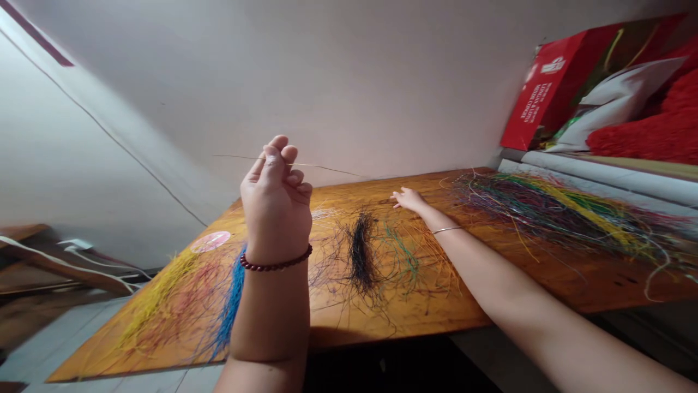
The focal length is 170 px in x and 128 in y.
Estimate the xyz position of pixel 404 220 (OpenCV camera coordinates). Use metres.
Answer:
(0.156, 0.087, 0.528)

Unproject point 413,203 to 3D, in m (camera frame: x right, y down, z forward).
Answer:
(0.145, 0.017, 0.420)

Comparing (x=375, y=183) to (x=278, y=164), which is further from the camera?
(x=375, y=183)

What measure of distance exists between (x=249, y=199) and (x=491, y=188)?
0.644 m

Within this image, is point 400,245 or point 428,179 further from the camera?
point 428,179

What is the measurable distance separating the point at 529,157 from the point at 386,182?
21.54 inches

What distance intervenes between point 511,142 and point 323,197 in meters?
0.839

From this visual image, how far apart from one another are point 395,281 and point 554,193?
1.700 ft

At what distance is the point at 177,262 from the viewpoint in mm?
463

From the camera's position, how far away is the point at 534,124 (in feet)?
2.026

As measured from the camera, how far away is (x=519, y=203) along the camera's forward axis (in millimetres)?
439

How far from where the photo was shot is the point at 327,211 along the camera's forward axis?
0.614m

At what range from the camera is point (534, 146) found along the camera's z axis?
25.39 inches

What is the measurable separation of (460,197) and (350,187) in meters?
0.439

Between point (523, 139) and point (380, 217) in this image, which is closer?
point (380, 217)

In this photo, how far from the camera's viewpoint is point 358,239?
0.454 m

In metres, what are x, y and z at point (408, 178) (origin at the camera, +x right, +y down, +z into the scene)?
(0.258, -0.126, 0.807)

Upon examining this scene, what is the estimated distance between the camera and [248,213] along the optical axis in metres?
0.155

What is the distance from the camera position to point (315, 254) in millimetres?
444

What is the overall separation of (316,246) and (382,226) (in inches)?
8.04

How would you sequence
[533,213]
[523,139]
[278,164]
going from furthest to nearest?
1. [523,139]
2. [533,213]
3. [278,164]

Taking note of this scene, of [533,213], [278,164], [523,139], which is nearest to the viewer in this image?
[278,164]

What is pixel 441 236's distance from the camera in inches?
13.87
